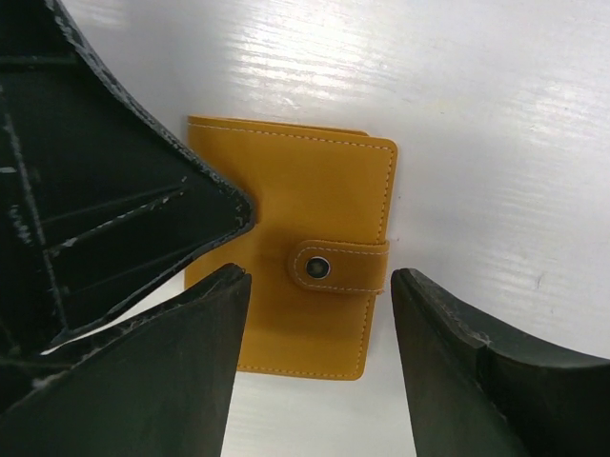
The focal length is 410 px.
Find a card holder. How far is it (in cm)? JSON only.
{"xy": [313, 171], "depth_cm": 15.7}
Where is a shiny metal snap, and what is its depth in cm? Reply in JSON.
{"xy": [318, 267], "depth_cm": 16.3}
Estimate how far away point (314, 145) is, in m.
0.15
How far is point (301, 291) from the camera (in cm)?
16.8
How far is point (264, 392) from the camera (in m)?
0.20
